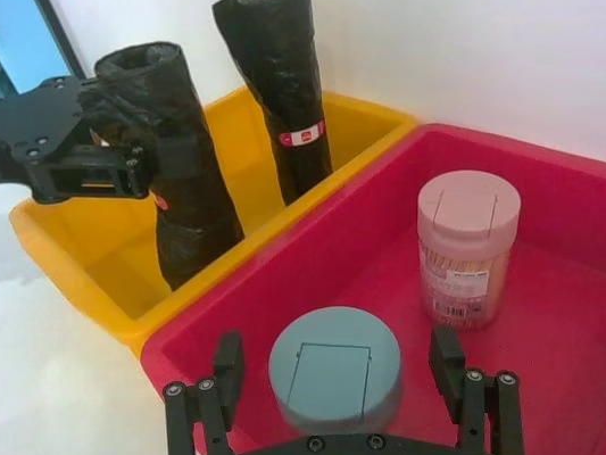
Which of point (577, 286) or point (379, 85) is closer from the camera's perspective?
point (577, 286)

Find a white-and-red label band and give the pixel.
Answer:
[307, 137]

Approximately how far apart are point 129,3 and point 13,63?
0.96 meters

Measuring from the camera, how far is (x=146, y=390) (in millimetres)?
267

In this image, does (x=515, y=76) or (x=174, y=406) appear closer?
(x=174, y=406)

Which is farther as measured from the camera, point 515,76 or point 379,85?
point 379,85

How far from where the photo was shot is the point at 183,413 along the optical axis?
0.14 metres

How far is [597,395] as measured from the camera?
213 mm

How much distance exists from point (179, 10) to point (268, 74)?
25.3 cm

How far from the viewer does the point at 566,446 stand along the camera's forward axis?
199mm

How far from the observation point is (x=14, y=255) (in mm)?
384

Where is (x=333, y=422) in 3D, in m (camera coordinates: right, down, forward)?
(0.011, 0.067, 0.151)

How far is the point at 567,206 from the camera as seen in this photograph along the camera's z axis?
0.843 feet

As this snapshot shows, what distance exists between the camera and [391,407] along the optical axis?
0.16m

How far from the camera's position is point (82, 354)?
295 millimetres

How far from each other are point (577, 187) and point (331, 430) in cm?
19.8

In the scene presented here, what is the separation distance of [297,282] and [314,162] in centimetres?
10.6

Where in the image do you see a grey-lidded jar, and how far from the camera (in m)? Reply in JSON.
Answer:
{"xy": [335, 393], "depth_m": 0.155}

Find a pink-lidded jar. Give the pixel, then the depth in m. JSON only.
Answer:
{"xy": [467, 247], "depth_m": 0.208}

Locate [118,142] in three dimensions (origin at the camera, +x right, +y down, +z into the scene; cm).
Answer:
(-8.5, -3.9, 21.1)
